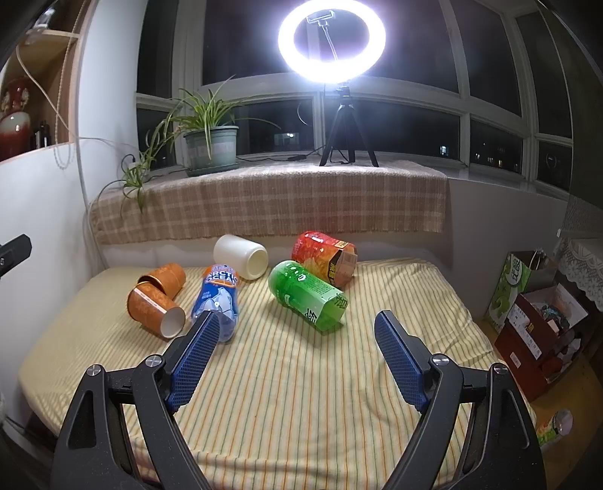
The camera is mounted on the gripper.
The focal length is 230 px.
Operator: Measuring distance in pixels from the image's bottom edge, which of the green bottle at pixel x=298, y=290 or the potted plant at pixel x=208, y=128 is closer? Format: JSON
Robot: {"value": "the green bottle"}
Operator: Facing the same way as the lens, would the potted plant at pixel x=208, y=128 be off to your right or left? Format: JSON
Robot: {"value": "left"}
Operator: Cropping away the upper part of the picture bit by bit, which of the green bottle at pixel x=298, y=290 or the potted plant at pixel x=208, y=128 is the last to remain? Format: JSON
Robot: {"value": "the green bottle"}
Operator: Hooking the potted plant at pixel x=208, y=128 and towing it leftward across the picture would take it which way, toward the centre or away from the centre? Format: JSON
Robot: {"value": "away from the centre"}
